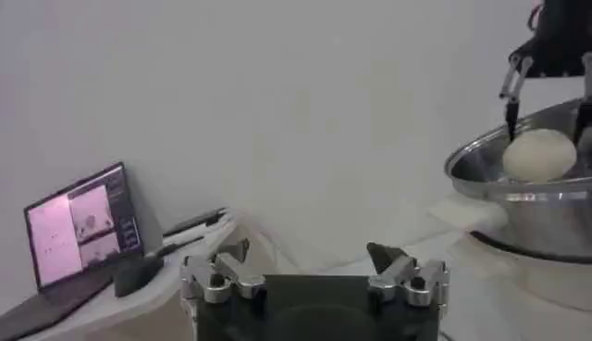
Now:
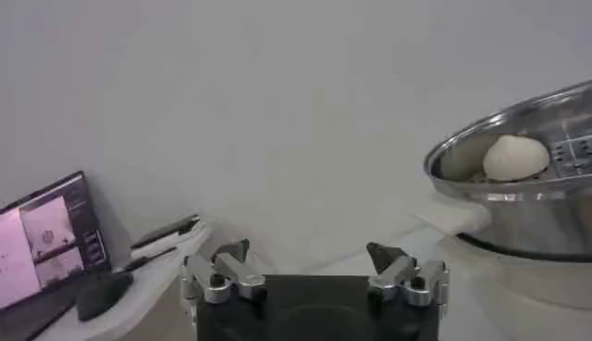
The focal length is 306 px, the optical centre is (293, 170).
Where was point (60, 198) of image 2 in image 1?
[102, 187]
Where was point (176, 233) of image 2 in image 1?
[203, 225]
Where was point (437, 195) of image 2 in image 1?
[455, 195]
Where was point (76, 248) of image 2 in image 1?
[114, 233]
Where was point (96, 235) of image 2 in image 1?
[132, 223]
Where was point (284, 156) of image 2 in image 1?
[309, 154]
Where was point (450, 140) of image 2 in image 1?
[474, 143]
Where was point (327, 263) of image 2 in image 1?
[348, 262]
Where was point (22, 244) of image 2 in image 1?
[68, 226]
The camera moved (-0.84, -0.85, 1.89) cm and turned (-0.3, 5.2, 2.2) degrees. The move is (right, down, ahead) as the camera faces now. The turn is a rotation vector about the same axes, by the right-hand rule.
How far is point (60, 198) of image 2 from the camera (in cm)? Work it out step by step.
Match in image 1: (102, 187)
Lens distortion: small
Without the rotation = (102, 187) rotated by (0.3, -5.2, -2.2) degrees = (62, 195)
Shift in y = 195 - 198 = -3 px, too small to triangulate
Depth ≈ 73.0 cm
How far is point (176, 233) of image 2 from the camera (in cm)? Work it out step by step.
Match in image 1: (203, 225)
Lens distortion: small
Without the rotation = (203, 225) rotated by (0.3, -5.2, -2.2) degrees = (174, 229)
Shift in y = 229 - 233 = -4 px, too small to triangulate
Depth ≈ 67.5 cm
